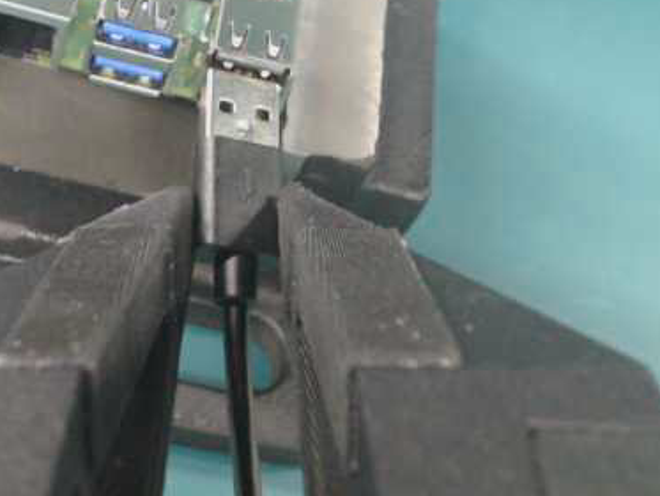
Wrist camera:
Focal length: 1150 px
I'm checking: the point at (x=376, y=378) further than 190 mm from the camera?
Options: No | Yes
No
Please determine how far apart the dark port at (x=260, y=23) and the point at (x=22, y=450) are.
Options: 74 mm | 205 mm | 123 mm
123 mm
I'm trying to tell which is farther from the camera, the point at (x=22, y=450) or the point at (x=333, y=201).
Options: the point at (x=22, y=450) | the point at (x=333, y=201)
the point at (x=333, y=201)
In three-dimensional space, how far apart are the point at (x=652, y=62) and the point at (x=64, y=130)?
Options: 111 mm | 190 mm | 65 mm
190 mm
Check the photo: how much farther is the dark port at (x=260, y=23) than the point at (x=32, y=449)?
Options: 112 mm | 167 mm | 75 mm
112 mm
Tell me the distance from the viewpoint to the point at (x=491, y=270).
Options: 276 mm | 123 mm | 184 mm | 413 mm
276 mm
